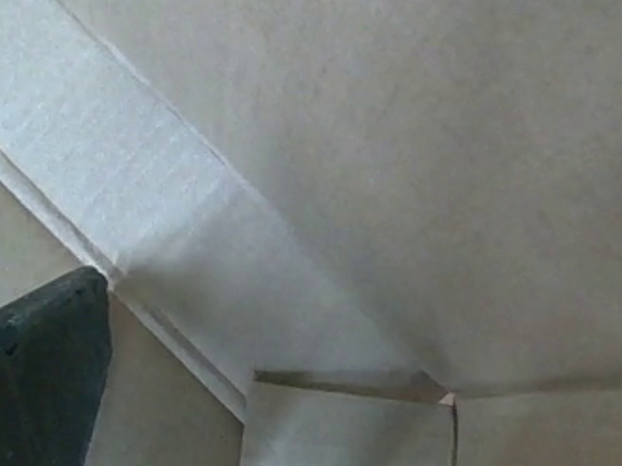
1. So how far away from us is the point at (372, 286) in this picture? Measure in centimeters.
It's roughly 14.1 centimeters from the lens.
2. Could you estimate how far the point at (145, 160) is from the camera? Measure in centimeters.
I'd say 15.5 centimeters.
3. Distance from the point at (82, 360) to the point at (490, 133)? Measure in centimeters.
Estimated: 8.2 centimeters.
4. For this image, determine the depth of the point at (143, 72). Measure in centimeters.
Estimated at 15.2 centimeters.
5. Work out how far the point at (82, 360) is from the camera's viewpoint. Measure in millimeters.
I'd estimate 138 millimeters.
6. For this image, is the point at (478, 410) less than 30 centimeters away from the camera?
Yes.
